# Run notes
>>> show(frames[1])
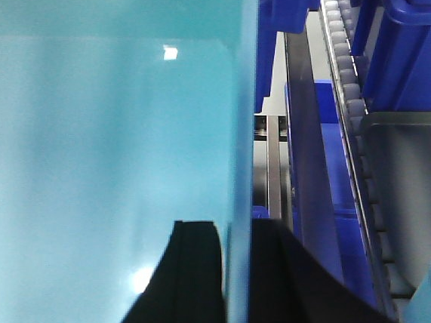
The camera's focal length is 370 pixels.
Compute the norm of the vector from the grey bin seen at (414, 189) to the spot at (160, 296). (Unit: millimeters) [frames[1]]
431
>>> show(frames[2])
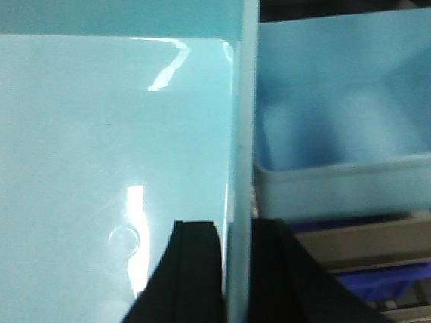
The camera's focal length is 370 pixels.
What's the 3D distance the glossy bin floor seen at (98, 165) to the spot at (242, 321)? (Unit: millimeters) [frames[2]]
117
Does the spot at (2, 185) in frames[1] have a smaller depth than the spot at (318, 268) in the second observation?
no
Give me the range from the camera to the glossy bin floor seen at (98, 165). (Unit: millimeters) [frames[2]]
179
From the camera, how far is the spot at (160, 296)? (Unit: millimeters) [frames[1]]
79
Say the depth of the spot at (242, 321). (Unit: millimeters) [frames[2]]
85
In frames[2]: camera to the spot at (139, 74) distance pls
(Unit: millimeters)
189
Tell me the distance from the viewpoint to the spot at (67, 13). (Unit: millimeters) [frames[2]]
200
